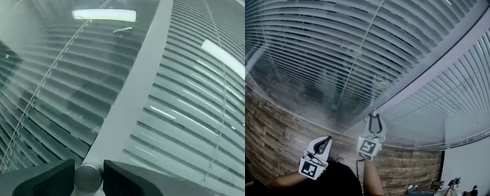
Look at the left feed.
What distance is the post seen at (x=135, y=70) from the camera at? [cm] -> Depth: 14.9 cm.
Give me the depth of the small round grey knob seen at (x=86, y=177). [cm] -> Maybe 8.2 cm.
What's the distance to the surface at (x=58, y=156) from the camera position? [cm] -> 12.9 cm.
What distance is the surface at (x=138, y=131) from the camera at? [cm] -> It's about 13.9 cm away.
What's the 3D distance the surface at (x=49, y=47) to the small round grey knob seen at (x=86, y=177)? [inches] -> approx 11.9 in
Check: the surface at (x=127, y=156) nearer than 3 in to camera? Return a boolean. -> False
